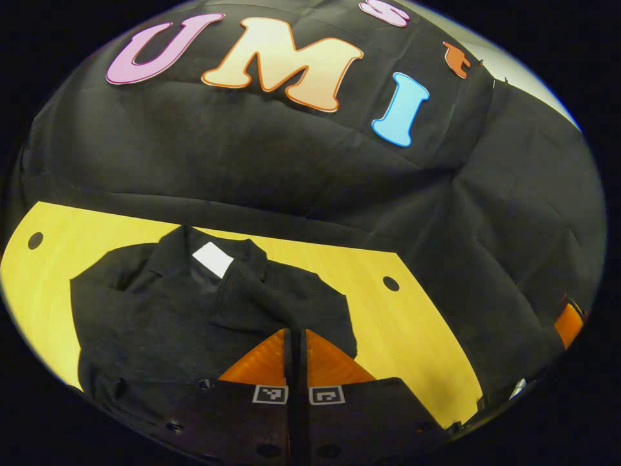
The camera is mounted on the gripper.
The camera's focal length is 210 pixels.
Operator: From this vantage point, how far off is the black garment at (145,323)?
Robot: 171 mm
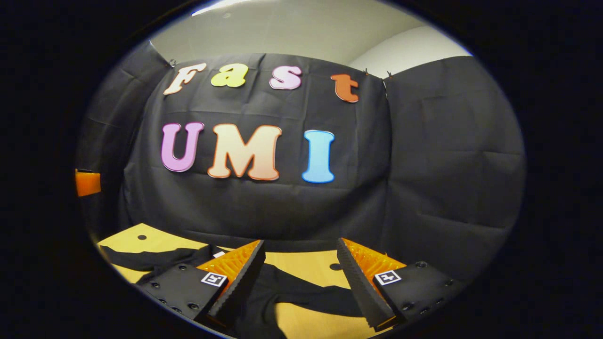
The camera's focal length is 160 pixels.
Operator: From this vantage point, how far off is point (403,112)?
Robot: 767 mm
